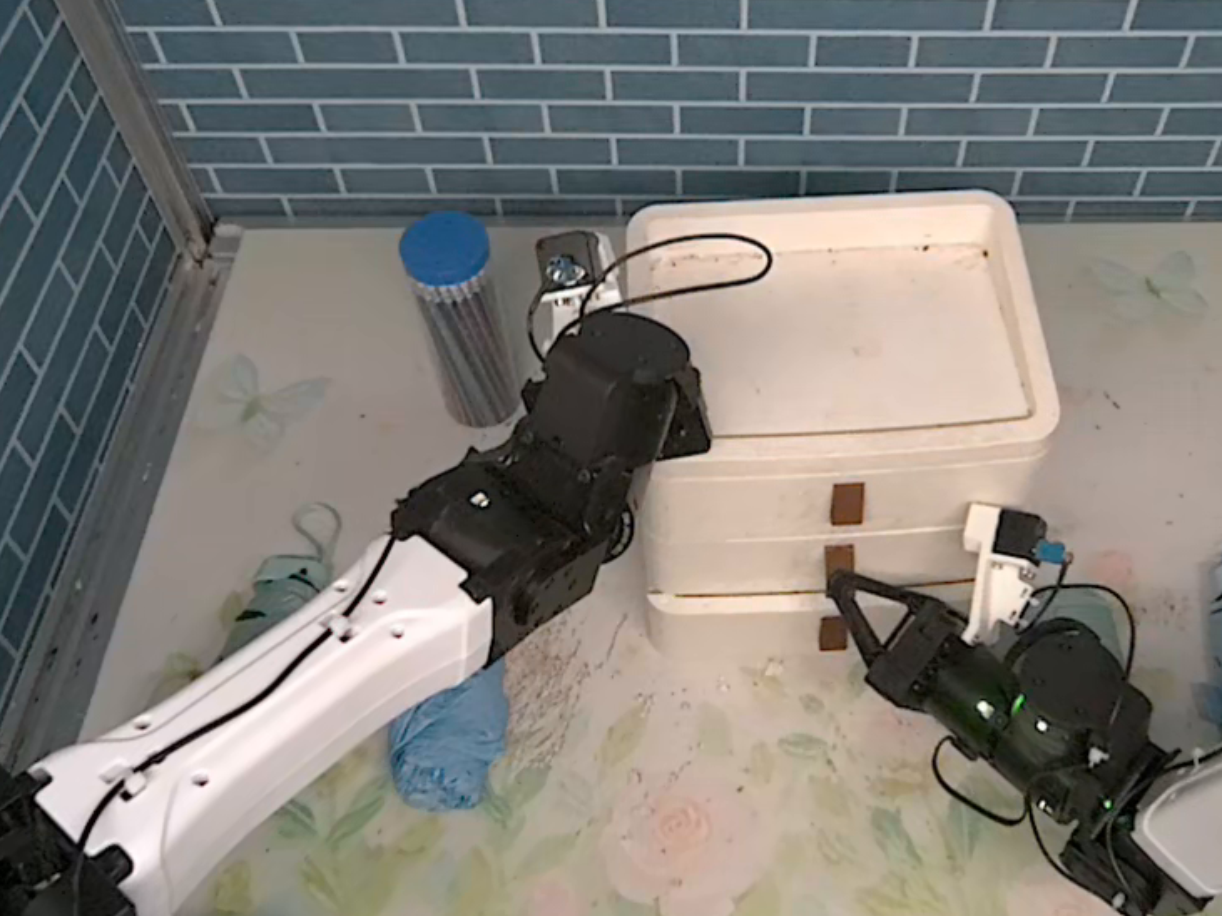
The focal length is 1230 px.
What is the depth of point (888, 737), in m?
0.907
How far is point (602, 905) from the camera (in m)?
0.830
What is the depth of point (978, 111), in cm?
117.6
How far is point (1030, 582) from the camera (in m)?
0.795
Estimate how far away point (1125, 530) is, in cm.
101.9
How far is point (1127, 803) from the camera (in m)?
0.707
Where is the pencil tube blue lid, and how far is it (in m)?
(447, 254), 0.933 m
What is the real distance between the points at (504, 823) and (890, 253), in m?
0.487
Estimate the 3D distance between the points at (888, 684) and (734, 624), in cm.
18.2
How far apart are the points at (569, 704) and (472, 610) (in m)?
0.418
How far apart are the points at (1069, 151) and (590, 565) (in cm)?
78.6
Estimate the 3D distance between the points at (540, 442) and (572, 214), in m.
0.692
